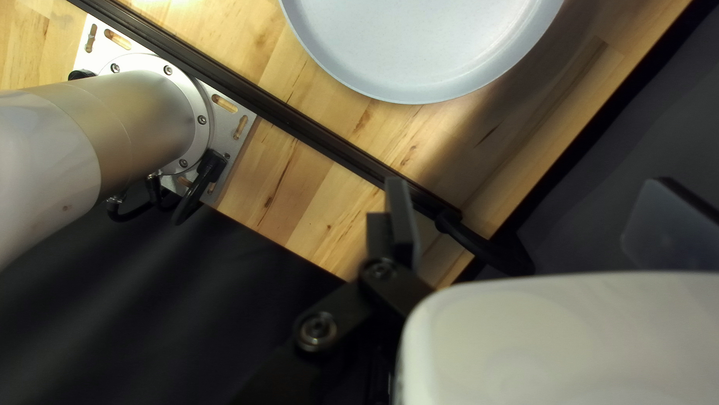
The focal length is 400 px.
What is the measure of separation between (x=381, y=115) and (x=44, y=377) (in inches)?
15.17

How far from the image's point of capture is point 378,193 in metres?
0.43

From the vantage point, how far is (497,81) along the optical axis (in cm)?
37.6

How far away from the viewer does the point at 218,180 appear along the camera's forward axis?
44.1 centimetres

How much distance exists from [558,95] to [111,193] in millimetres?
400

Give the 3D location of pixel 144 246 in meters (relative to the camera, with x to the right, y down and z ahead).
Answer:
(-0.247, 0.055, 0.464)

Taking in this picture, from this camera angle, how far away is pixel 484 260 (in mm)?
381

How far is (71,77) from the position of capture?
40.0cm

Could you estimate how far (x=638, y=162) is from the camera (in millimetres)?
362

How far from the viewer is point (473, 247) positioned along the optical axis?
38.4 centimetres

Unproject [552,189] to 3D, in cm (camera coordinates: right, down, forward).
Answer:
(20.4, -1.0, 41.3)

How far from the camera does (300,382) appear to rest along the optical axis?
3.31 inches

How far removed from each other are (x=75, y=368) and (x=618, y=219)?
1.672 feet

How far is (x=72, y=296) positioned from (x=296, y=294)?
229mm

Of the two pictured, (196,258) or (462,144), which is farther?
(196,258)

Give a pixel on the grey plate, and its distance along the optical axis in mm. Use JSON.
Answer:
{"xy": [427, 45], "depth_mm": 367}

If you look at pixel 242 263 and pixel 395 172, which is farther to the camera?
pixel 242 263

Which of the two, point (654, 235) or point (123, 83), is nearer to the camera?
point (654, 235)
